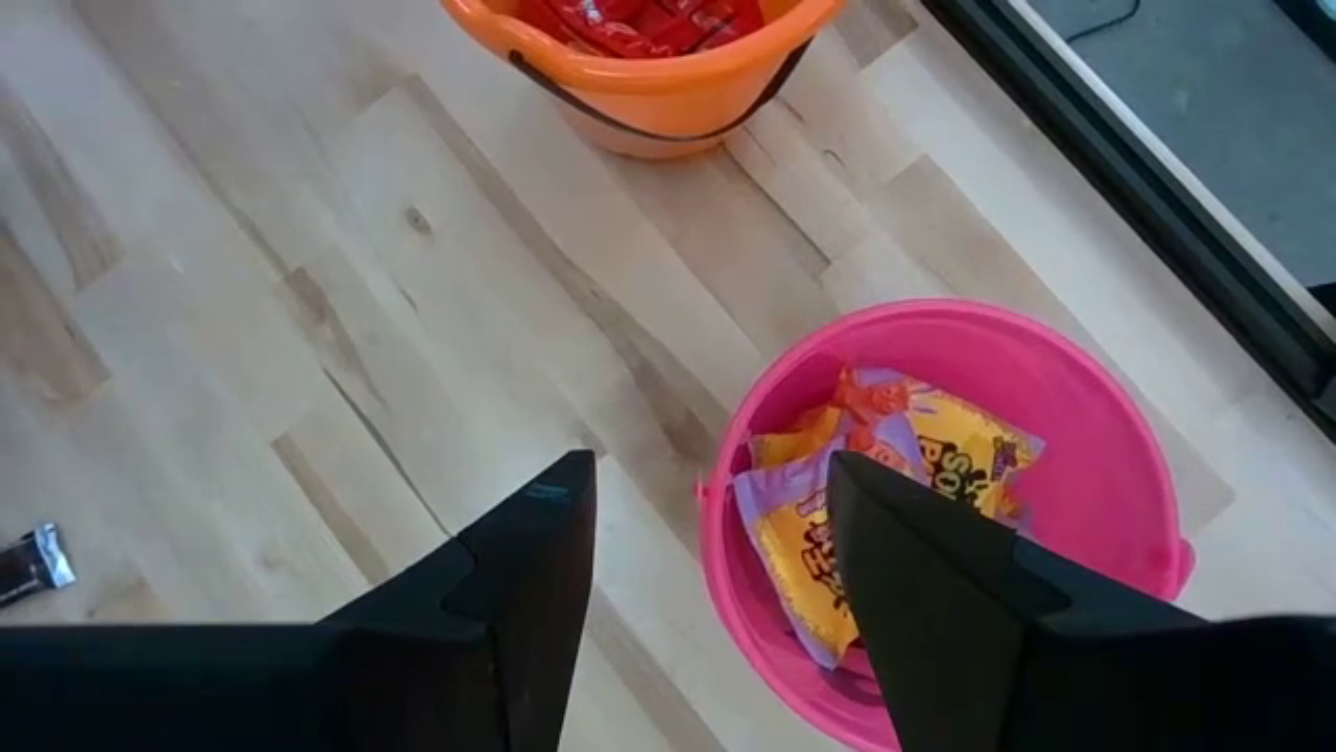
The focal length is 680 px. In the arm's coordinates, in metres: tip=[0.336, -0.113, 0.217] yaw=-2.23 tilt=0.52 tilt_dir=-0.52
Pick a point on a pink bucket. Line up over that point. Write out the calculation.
Pink bucket: at (1096, 489)
Where the gripper would land: (726, 480)
Error right in the picture ≈ 0.130 m
Error up in the picture ≈ -0.003 m
Picture right, in the arm's axes = (cos(yaw), sin(yaw)) = (cos(-2.23), sin(-2.23)) = (-0.612, -0.790)
Picture up, in the arm's axes = (-sin(yaw), cos(yaw)) = (0.790, -0.612)
Move = error right * picture right + error up * picture up = 0.130 * (-0.612, -0.790) + (-0.003) * (0.790, -0.612) = (-0.082, -0.101) m
New position = tip + move = (0.336, -0.113) + (-0.082, -0.101) = (0.254, -0.214) m
Distance to move = sqrt((-0.082)^2 + (-0.101)^2) = 0.130 m
Already lined up (within 0.02 m)? 0.130 >= 0.02, so no
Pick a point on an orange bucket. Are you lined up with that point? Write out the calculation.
Orange bucket: at (656, 107)
Where the gripper would land: (726, 480)
Error right in the picture ≈ -0.022 m
Error up in the picture ≈ 0.122 m
Picture right, in the arm's axes = (cos(yaw), sin(yaw)) = (cos(-2.23), sin(-2.23)) = (-0.612, -0.790)
Picture up, in the arm's axes = (-sin(yaw), cos(yaw)) = (0.790, -0.612)
Move = error right * picture right + error up * picture up = -0.022 * (-0.612, -0.790) + 0.122 * (0.790, -0.612) = (0.110, -0.057) m
New position = tip + move = (0.336, -0.113) + (0.110, -0.057) = (0.446, -0.170) m
Distance to move = sqrt(0.110^2 + (-0.057)^2) = 0.124 m
Lined up (within 0.02 m)? 0.124 >= 0.02, so no
